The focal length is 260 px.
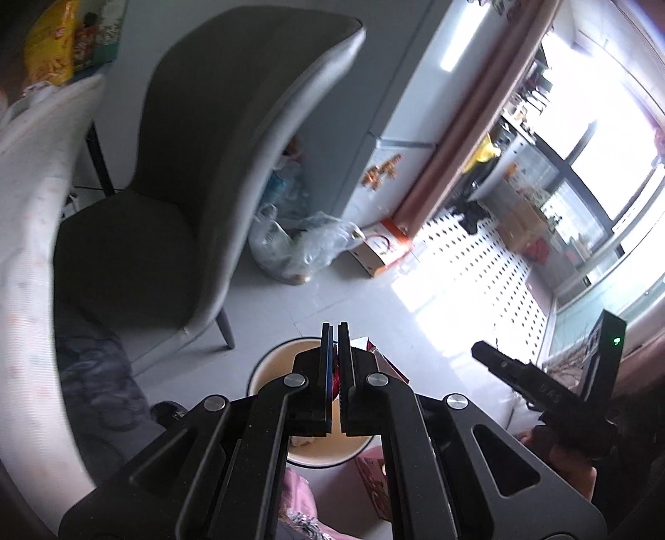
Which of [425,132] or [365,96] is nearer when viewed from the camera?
[365,96]

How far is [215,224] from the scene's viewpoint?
9.55 inches

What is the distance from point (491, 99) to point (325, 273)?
1.020 meters

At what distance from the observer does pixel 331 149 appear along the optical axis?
2.821 feet

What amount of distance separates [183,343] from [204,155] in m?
0.322

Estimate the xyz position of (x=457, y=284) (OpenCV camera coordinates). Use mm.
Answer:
(719, 108, 1341)

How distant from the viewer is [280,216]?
0.904 m

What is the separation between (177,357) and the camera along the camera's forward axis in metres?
0.667

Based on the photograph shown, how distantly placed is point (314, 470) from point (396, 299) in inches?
30.93

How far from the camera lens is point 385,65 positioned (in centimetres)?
57.0

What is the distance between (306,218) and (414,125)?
1.671 ft

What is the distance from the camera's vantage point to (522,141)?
1542mm

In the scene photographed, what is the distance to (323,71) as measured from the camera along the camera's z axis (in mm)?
186

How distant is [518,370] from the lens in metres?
0.142

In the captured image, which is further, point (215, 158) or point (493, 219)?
point (493, 219)

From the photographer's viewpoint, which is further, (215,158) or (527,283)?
(527,283)

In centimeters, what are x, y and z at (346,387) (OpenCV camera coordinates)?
(0.5, 4.1, 7.9)

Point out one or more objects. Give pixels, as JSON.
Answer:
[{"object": "wrapper", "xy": [334, 376]}]
